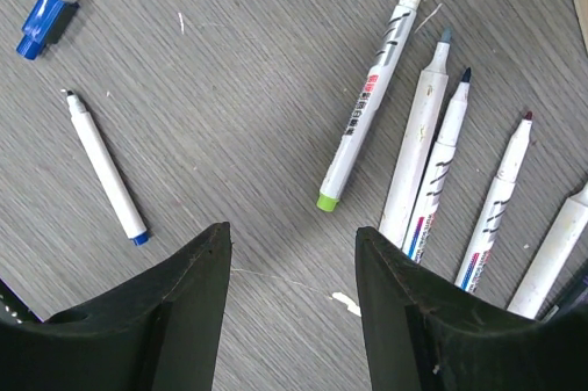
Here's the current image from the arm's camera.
How much approach distance remains between the fingertips and the yellow cap?
[1] 5.1 centimeters
[2] 3.2 centimeters
[3] 8.2 centimeters
[1]
Give me the side offset to the thin white plastic marker barrel located at column 572, row 221, measured from the fingertips.
[1] left by 13.2 centimeters
[2] right by 13.2 centimeters
[2]
To get my fingers lined up with the yellow cap, which way and how far do I move sideways? [centimetres]
Right by 1.6 centimeters
After a 7.5 centimeters push forward along its pointing axis, is the end effector still shy of the thin white plastic marker barrel located at column 572, row 221?
[1] Yes
[2] No
[2]
